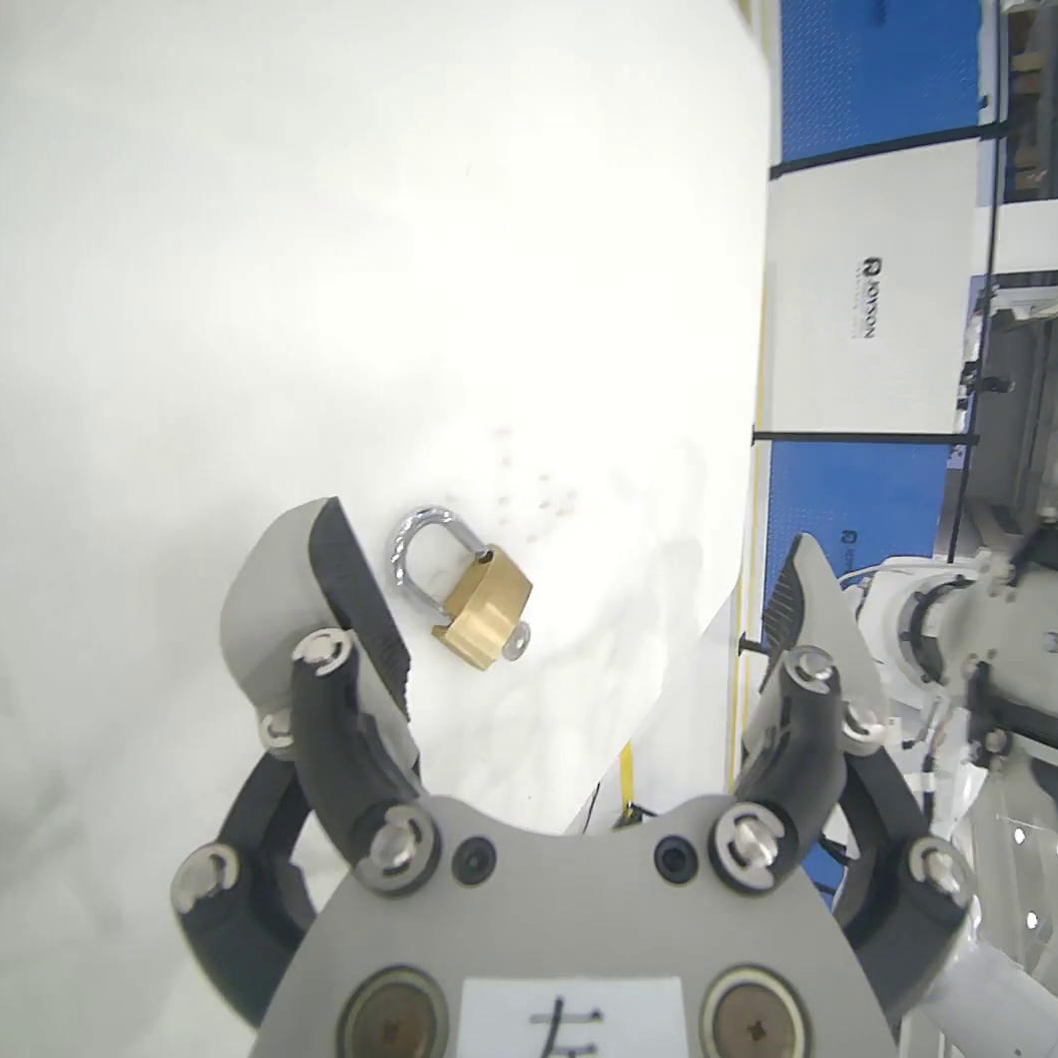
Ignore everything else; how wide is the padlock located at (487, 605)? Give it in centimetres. Roughly 3.8 cm.
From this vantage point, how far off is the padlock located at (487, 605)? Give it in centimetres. The camera is 19.7 cm from the padlock located at (487, 605).
